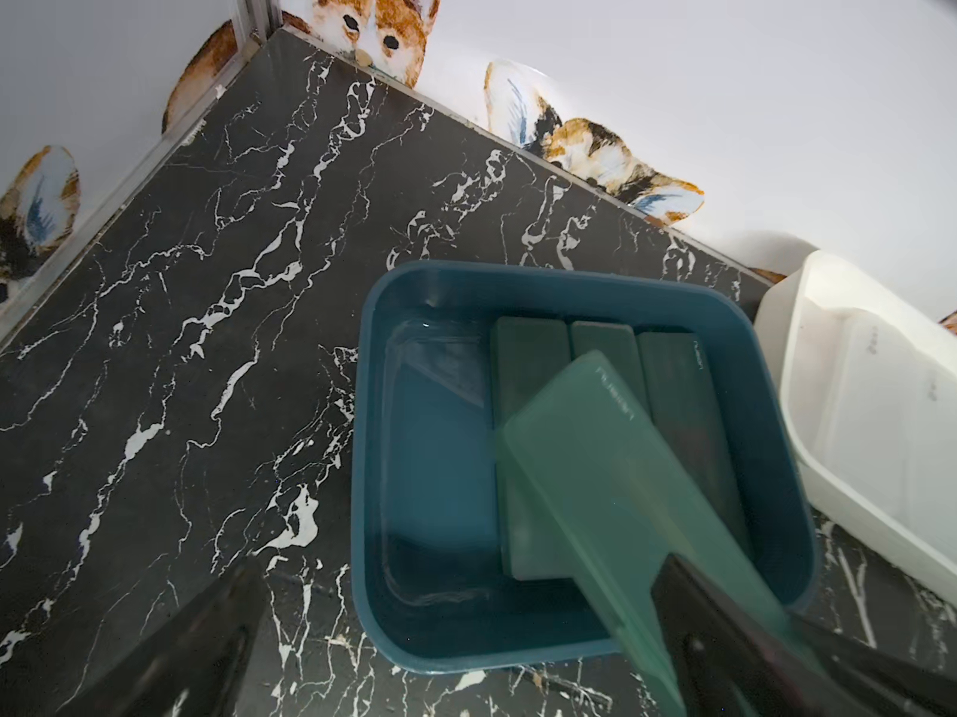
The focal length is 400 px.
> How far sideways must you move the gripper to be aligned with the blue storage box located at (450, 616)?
From here, 10 millimetres left.
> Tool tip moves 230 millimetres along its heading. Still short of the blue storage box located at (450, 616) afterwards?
no
